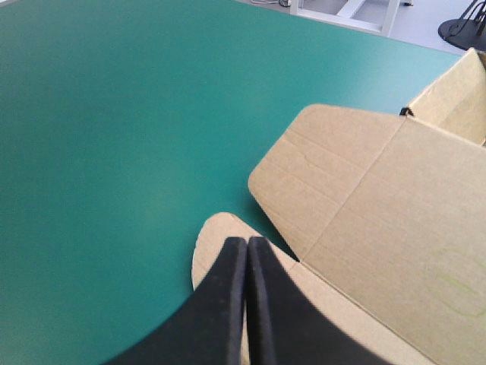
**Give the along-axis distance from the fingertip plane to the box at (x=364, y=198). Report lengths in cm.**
That'd be 20.4 centimeters.

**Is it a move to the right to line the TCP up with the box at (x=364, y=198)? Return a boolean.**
True

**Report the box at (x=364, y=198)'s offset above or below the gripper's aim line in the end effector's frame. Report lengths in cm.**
Shift 7.5 centimeters down.

